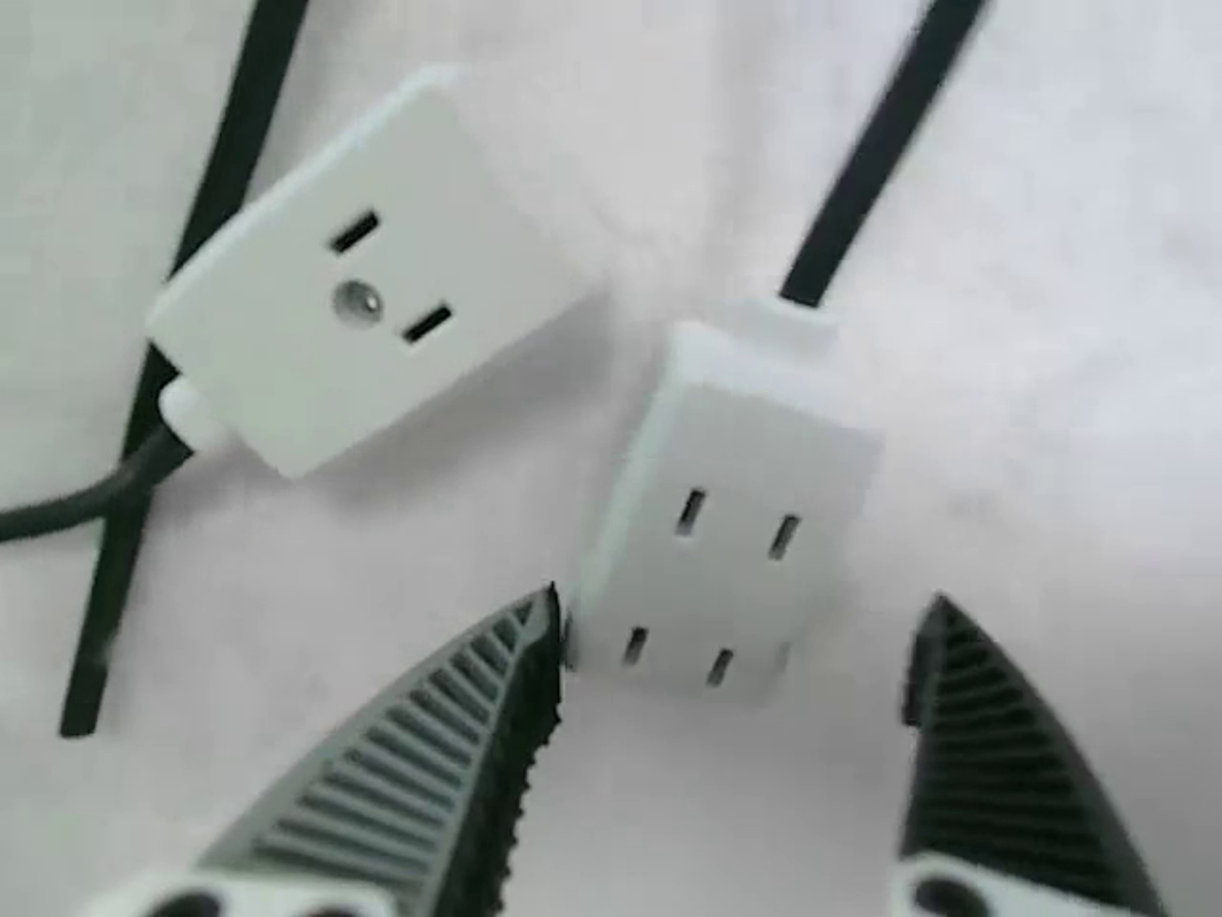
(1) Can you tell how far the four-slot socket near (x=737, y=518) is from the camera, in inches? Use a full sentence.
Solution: Looking through the camera, the four-slot socket near (x=737, y=518) is about 4.2 inches away.
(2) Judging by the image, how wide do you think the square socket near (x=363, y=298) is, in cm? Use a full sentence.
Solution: To grasp the square socket near (x=363, y=298), the gripper must open about 2.7 centimeters.
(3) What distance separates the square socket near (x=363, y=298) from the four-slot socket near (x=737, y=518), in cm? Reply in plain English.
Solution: Straight-line distance, the square socket near (x=363, y=298) to the four-slot socket near (x=737, y=518): 5.1 centimeters.
